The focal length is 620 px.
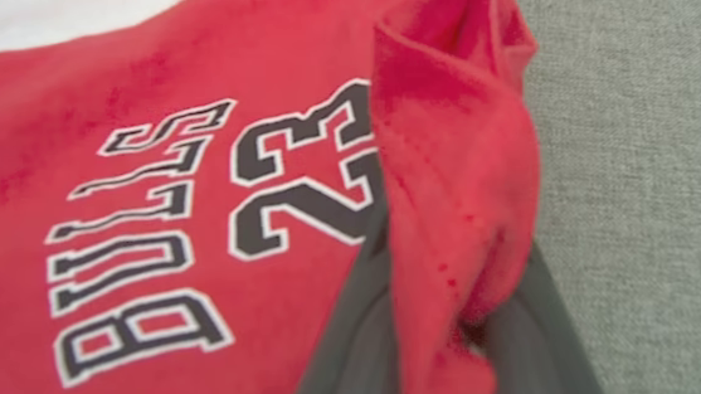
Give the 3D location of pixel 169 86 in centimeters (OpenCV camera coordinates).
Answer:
(-4.1, -2.5, 14.6)

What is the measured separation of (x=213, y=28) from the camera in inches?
5.99

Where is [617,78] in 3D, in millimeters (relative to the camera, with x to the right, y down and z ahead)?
(70, -31, 155)

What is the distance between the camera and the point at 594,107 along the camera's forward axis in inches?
5.95

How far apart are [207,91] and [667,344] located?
0.363 ft

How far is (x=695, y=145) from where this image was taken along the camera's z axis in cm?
14.3

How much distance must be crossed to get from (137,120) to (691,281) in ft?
0.407

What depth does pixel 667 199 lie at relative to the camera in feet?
0.449

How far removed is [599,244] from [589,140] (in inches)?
1.09

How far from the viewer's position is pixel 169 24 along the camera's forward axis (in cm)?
15.3

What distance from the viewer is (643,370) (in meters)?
0.121

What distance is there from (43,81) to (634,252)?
138 mm

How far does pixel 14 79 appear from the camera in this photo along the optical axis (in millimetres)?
157

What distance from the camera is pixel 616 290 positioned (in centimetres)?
12.9

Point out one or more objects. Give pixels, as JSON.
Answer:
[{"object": "hem", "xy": [452, 168]}]
